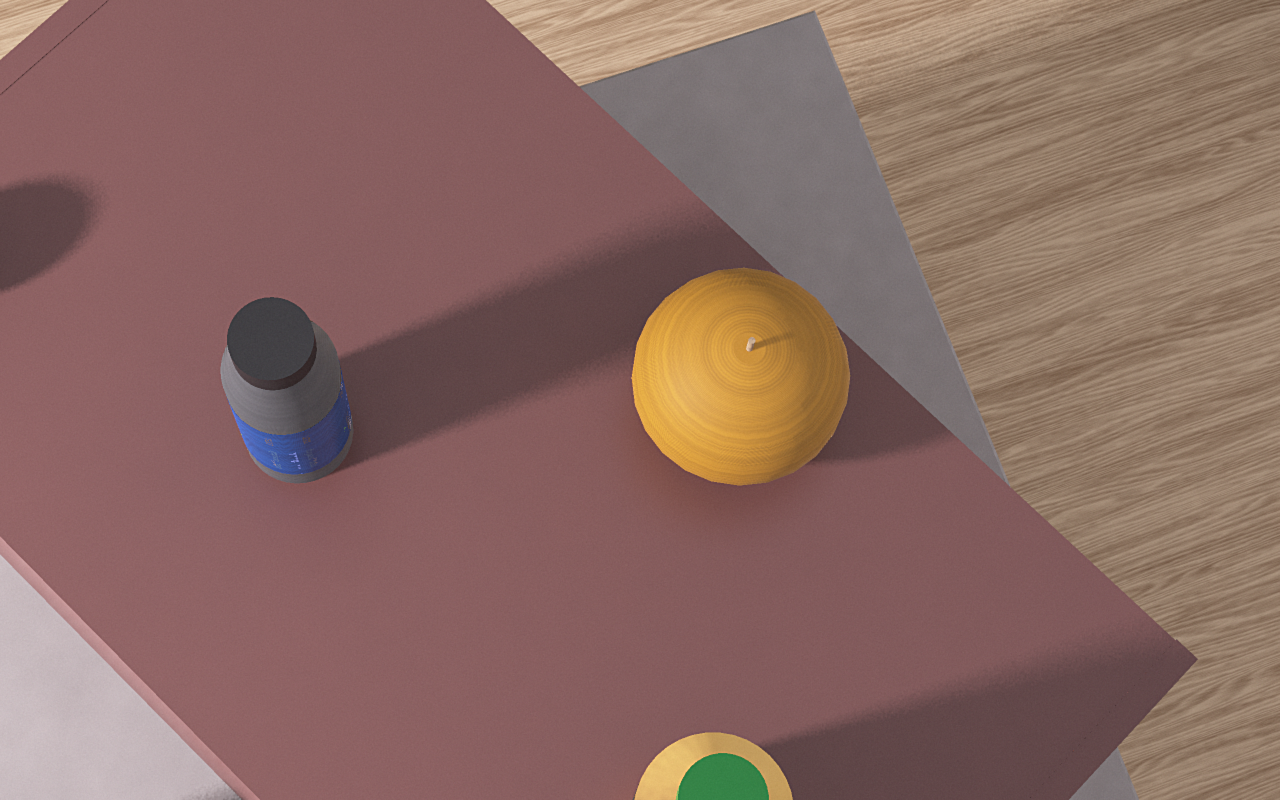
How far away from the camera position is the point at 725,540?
3.332ft

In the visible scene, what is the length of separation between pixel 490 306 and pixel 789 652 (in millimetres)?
181

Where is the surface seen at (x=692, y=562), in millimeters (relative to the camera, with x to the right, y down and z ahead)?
(20, 63, 1013)

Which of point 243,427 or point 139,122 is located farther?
point 139,122

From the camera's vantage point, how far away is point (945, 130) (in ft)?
7.25

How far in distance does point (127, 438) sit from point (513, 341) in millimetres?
156

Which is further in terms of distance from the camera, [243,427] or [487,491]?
[487,491]

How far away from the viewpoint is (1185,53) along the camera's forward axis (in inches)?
88.12

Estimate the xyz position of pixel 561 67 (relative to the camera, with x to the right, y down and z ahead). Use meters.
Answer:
(-0.067, -0.282, 2.207)

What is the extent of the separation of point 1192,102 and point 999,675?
131.5 cm

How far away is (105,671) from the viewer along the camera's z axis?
1407 mm

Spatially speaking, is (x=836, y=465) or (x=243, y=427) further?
(x=836, y=465)

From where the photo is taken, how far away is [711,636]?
100.5cm

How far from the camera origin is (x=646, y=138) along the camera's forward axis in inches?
59.20

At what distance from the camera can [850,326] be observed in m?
1.48

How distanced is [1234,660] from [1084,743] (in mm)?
1143

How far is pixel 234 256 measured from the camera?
103.7cm

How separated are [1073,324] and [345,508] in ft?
4.12

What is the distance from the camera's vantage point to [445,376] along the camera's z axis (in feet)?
3.37

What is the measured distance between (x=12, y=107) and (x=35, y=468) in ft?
0.49

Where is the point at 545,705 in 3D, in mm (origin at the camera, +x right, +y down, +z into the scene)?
(-36, 117, 995)
